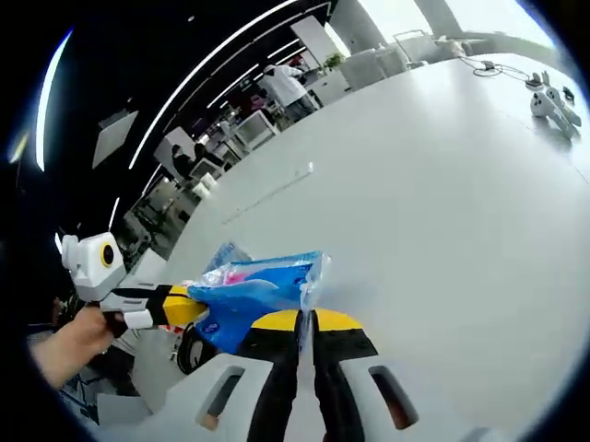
**Question:** depth of the surface at (330,179)
Measure in m. No need to be exact.
**Answer:** approximately 0.35 meters

**Question:** What is the depth value of the surface at (255,88)? Measure in m. No need to be exact.
**Answer:** approximately 2.57 meters

**Question:** What depth would a depth sensor at the camera report for the surface at (155,336)? Measure in m. No need to be exact.
**Answer:** approximately 0.37 meters

**Question:** Which one's further back, the surface at (255,340) or the surface at (254,194)?
**Answer:** the surface at (254,194)

